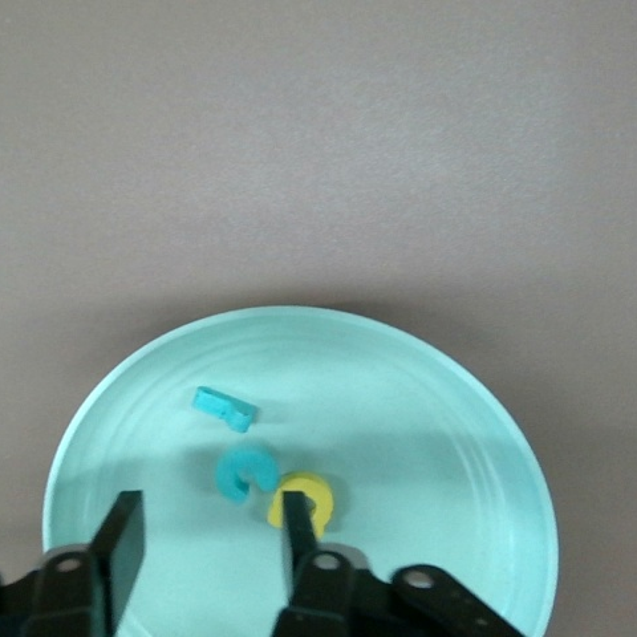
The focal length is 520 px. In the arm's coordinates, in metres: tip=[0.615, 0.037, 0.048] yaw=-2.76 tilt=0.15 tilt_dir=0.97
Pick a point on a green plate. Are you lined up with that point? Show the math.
Green plate: pixel (477, 450)
Spot straight below the gripper: (232, 456)
Error right in the picture ≈ 0.094 m
Error up in the picture ≈ 0.009 m
Picture right, in the arm's axes = (cos(yaw), sin(yaw)) = (cos(-2.76), sin(-2.76)) = (-0.928, -0.372)
Picture up, in the arm's axes = (-sin(yaw), cos(yaw)) = (0.372, -0.928)
Move = error right · picture right + error up · picture up = 0.094 · (-0.928, -0.372) + 0.009 · (0.372, -0.928) = (-0.084, -0.043) m
Goal = tip + move = (0.615, 0.037) + (-0.084, -0.043) = (0.531, -0.006) m
Distance to move = √((-0.084)² + (-0.043)²) = 0.094 m
Lined up (within 0.02 m)? 0.094 ≥ 0.02, so no
